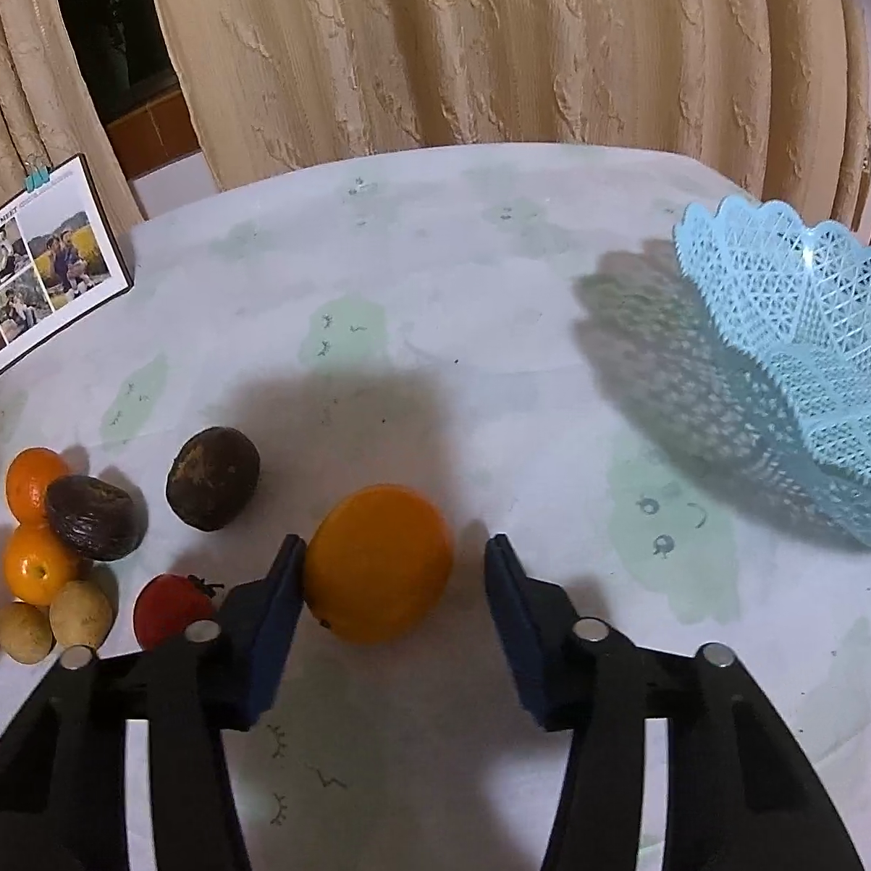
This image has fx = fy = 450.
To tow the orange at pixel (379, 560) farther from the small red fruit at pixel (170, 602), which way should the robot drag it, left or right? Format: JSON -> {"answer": "right"}
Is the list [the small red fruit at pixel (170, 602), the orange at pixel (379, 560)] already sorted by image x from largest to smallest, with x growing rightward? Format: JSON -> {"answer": "no"}
